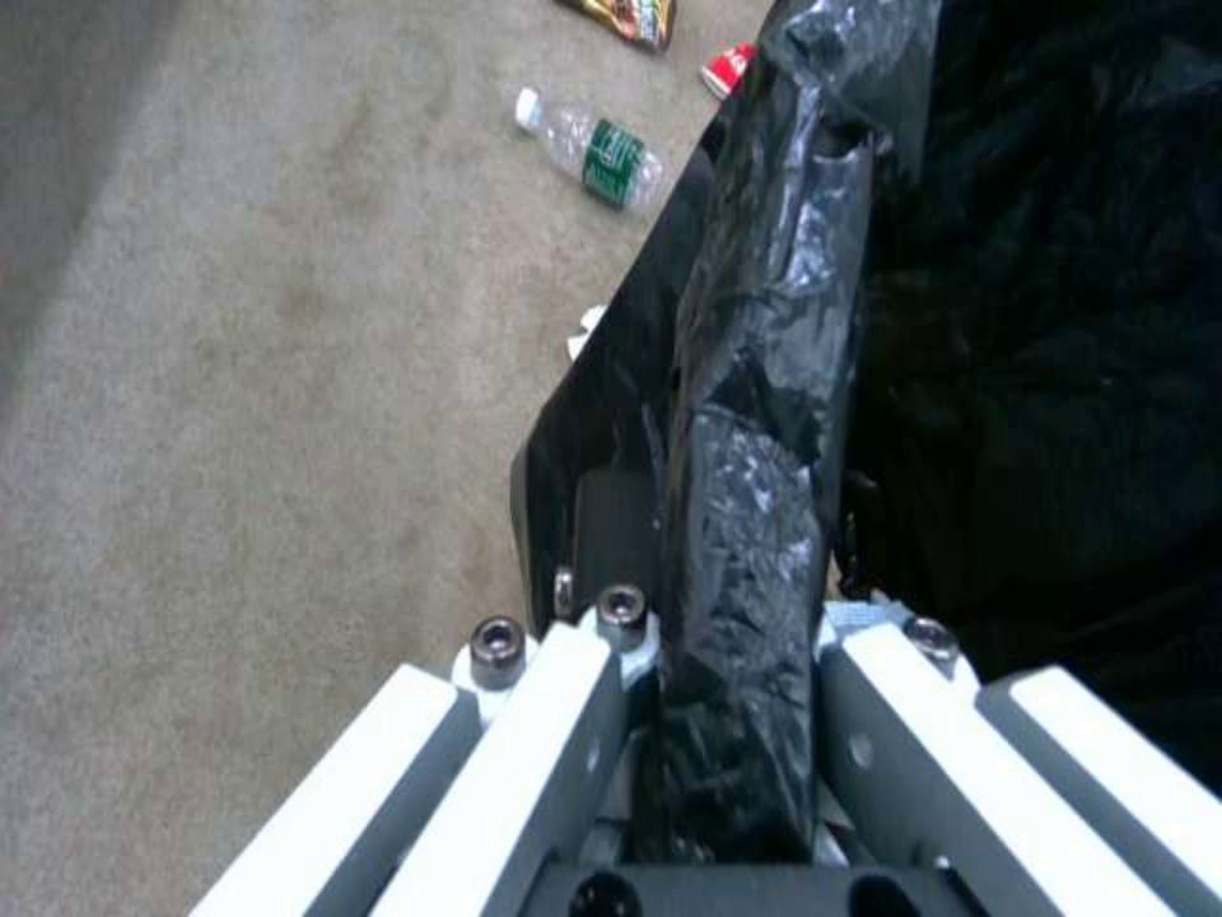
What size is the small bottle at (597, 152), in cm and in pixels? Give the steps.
Actual span: about 17.6 cm
Opposite edges: (518, 100), (657, 193)
Span in pixels = sqrt((657 - 518)^2 + (193 - 100)^2) = 167 px
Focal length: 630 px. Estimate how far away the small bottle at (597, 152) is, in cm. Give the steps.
Depth = focal length * actual span / span in pixels = 630 * 17.6 / 167 = 66.4 cm
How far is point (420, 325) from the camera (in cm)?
60.4
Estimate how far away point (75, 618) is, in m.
0.445
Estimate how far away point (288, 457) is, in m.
0.526
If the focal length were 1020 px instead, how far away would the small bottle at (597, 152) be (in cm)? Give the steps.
Depth = focal length * actual span / span in pixels = 1020 * 17.6 / 167 = 107.5 cm
